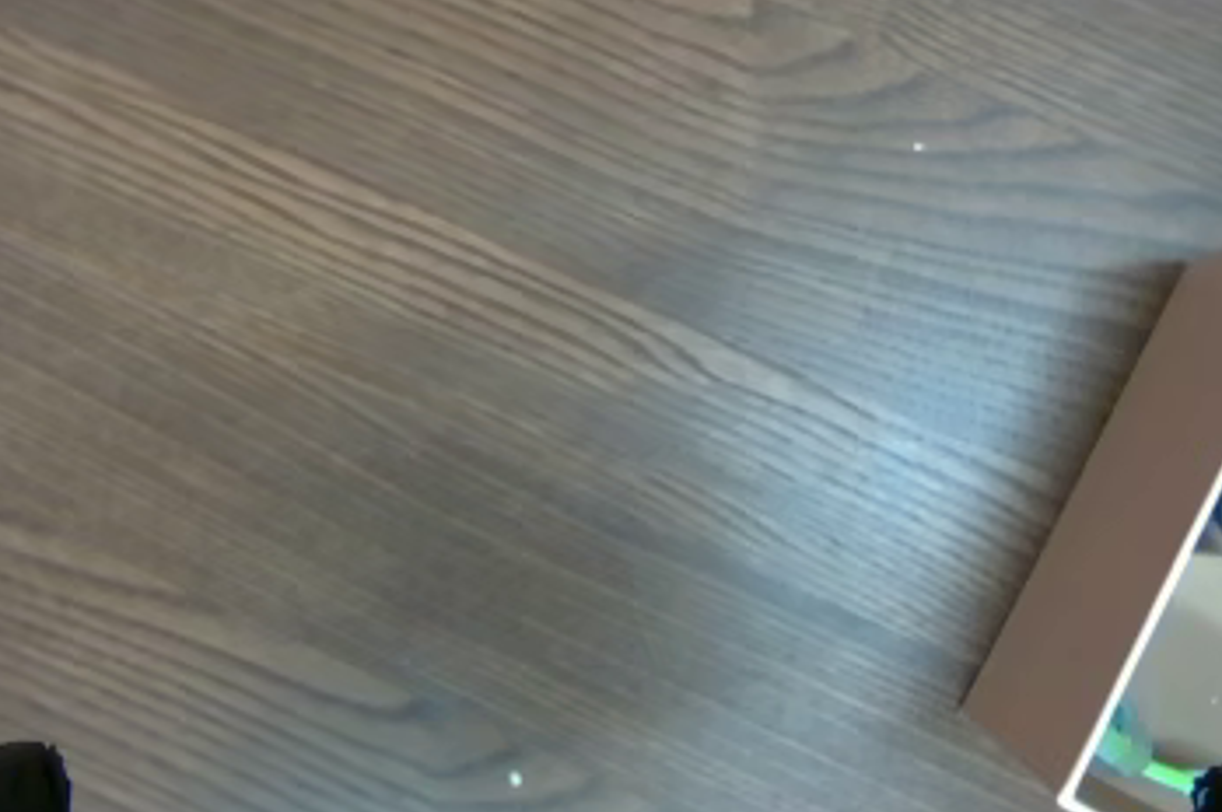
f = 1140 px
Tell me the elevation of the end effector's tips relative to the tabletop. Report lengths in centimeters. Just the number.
31.6
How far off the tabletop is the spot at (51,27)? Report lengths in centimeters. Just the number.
0.0
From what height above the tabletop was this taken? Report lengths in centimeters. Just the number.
41.3
